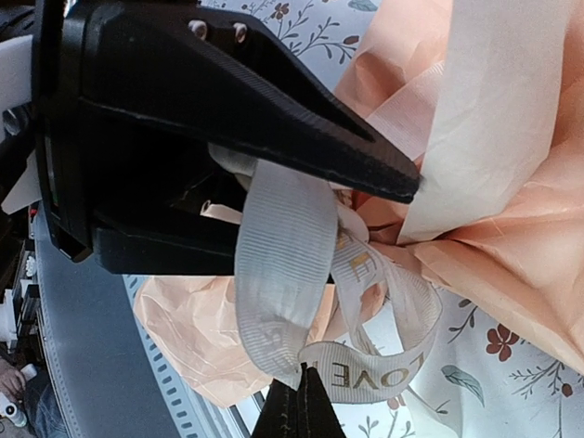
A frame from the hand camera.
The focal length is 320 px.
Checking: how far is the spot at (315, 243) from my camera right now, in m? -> 0.079 meters
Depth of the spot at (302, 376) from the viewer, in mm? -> 81 millimeters
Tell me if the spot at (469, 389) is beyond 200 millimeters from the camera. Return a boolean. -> false
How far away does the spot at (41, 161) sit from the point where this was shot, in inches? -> 2.8 inches
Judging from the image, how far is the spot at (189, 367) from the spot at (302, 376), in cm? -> 10.1 centimeters
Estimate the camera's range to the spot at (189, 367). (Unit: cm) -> 15.4 centimeters
